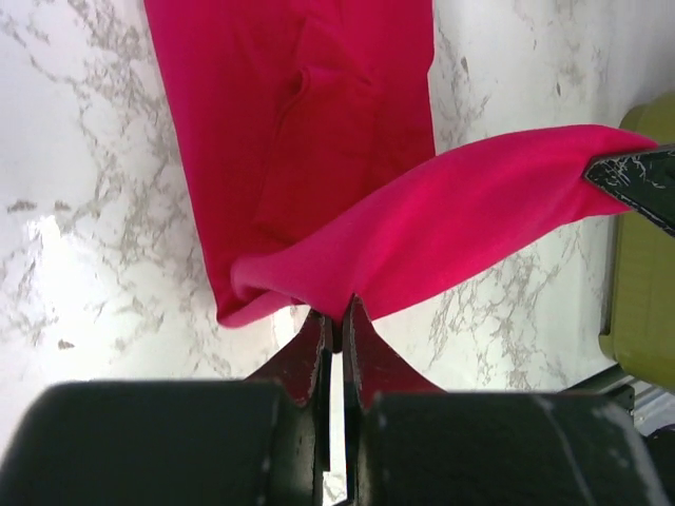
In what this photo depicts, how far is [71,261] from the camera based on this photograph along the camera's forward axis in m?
0.262

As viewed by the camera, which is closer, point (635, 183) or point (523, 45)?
point (635, 183)

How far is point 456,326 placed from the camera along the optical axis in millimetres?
416

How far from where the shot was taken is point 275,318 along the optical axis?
329 millimetres

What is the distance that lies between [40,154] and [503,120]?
38.0 centimetres

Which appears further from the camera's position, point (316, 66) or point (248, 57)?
point (316, 66)

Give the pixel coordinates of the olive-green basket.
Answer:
(643,306)

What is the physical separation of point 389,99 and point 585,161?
166 mm

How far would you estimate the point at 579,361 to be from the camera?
519mm

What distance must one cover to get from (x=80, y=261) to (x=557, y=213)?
0.963 ft

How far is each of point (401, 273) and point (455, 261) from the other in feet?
0.116

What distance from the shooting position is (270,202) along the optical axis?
300 millimetres

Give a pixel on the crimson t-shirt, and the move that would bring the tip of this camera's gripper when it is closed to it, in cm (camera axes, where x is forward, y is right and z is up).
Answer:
[317,138], offset (15.8, -1.7, 10.5)

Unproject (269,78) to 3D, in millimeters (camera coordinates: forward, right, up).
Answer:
(291, -52, 125)

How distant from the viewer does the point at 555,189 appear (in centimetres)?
22.2

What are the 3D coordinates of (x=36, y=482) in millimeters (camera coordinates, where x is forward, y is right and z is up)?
(29, -22, -16)

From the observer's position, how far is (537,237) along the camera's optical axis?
231 millimetres

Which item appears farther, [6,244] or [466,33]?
[466,33]

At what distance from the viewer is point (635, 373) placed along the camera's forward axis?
1.645ft
